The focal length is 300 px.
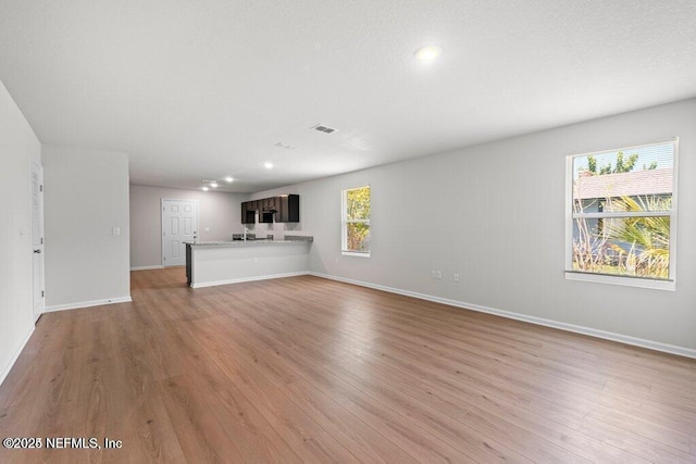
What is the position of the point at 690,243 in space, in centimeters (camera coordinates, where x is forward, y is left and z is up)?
(290, -330, -12)

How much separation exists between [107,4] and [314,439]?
107 inches

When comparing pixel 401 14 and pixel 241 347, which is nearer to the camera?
pixel 401 14

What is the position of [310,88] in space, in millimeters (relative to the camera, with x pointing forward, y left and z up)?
(2656, 331, 1267)

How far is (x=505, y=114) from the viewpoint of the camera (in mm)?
3254

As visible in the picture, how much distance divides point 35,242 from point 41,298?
845mm

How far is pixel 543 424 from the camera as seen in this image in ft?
6.22

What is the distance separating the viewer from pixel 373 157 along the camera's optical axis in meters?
5.20

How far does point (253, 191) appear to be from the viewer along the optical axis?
33.6 ft

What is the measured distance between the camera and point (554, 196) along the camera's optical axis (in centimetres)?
371

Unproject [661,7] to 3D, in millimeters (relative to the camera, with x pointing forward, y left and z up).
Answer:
(1689, -1761, 1264)

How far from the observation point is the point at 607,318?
3350 mm

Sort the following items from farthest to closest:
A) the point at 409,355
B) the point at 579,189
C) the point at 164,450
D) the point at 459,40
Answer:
the point at 579,189 > the point at 409,355 > the point at 459,40 > the point at 164,450

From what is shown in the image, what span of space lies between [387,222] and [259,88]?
146 inches

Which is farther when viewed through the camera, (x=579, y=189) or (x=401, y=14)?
(x=579, y=189)

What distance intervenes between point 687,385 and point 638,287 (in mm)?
1083

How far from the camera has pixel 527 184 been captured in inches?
155

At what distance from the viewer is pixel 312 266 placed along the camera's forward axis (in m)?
7.80

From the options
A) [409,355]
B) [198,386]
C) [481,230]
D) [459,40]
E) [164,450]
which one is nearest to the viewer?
[164,450]

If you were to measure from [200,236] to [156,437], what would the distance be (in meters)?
8.70

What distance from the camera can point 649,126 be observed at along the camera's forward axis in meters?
3.09

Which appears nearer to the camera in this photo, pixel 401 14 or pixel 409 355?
pixel 401 14

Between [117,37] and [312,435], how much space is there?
9.09 feet
